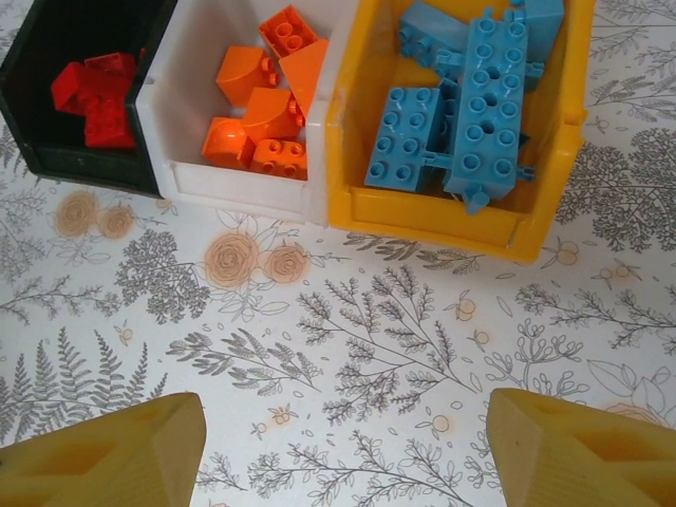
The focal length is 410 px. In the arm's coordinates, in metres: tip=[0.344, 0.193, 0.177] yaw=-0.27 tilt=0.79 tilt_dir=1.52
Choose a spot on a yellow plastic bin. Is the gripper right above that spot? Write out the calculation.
Yellow plastic bin: at (423, 217)
Spot straight below the gripper: (403, 399)
Offset right in the image ≈ 0.020 m
Offset up in the image ≈ 0.096 m
Image right, in the arm's axes = (cos(yaw), sin(yaw)) = (cos(-0.27), sin(-0.27)) = (0.964, -0.267)
Image up, in the arm's axes = (-sin(yaw), cos(yaw)) = (0.267, 0.964)
Move = offset right × image right + offset up × image up = 0.020 × (0.964, -0.267) + 0.096 × (0.267, 0.964) = (0.045, 0.087) m
New position = tip + move = (0.344, 0.193) + (0.045, 0.087) = (0.389, 0.280) m
Distance to move = √(0.045² + 0.087²) = 0.098 m
Lined up (within 0.02 m)? 0.098 ≥ 0.02, so no
